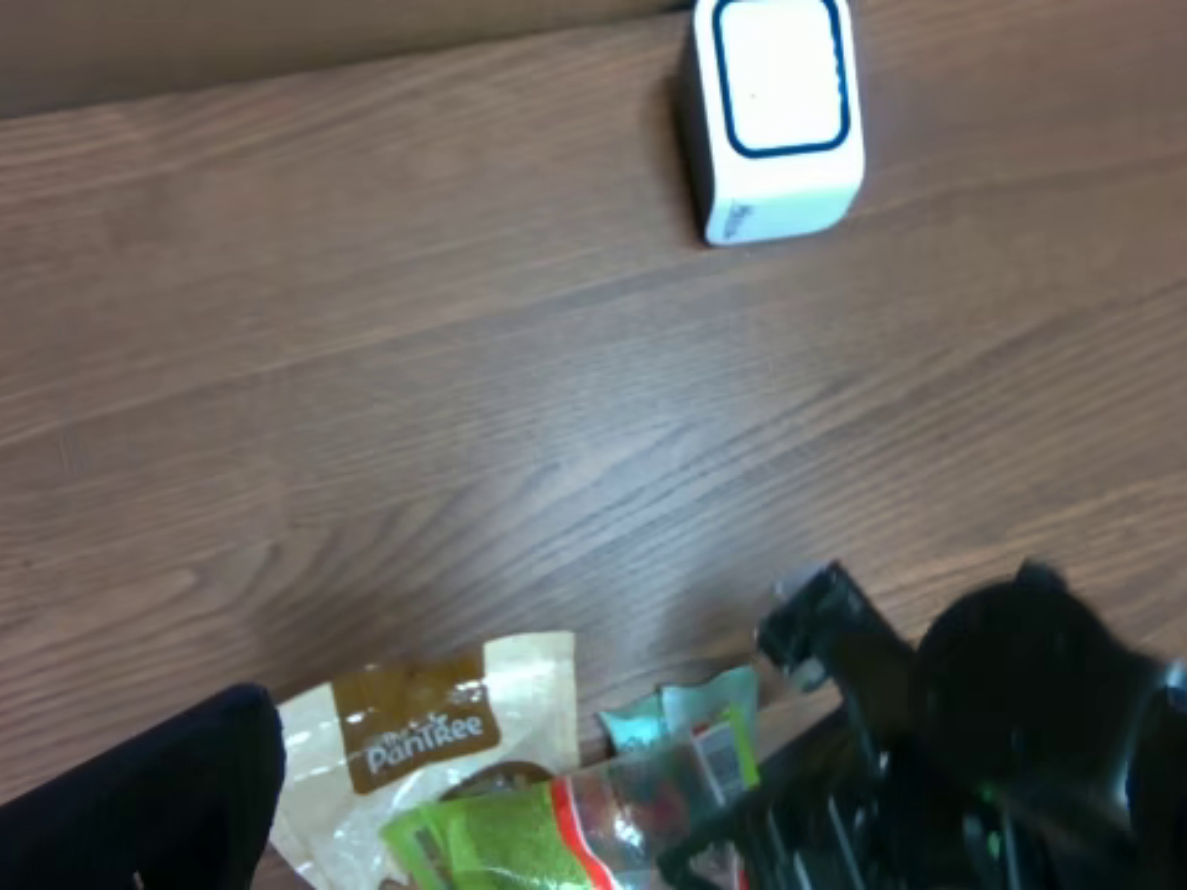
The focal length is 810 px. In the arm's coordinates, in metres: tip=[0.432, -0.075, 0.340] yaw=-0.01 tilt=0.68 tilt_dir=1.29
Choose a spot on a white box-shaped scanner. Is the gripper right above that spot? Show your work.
White box-shaped scanner: pixel (770, 90)
Where the gripper would land: (551, 635)
Error right in the picture: about 0.099 m
Error up in the picture: about 0.287 m
Picture right, in the arm's axes = (cos(yaw), sin(yaw)) = (cos(-0.01), sin(-0.01)) = (1.000, -0.010)
Picture up, in the arm's axes = (-sin(yaw), cos(yaw)) = (0.010, 1.000)
Move = error right * picture right + error up * picture up = 0.099 * (1.000, -0.010) + 0.287 * (0.010, 1.000) = (0.102, 0.286) m
Goal = tip + move = (0.432, -0.075) + (0.102, 0.286) = (0.534, 0.211) m
Distance to move = sqrt(0.102^2 + 0.286^2) = 0.304 m
Lined up (within 0.02 m)? 0.304 >= 0.02, so no
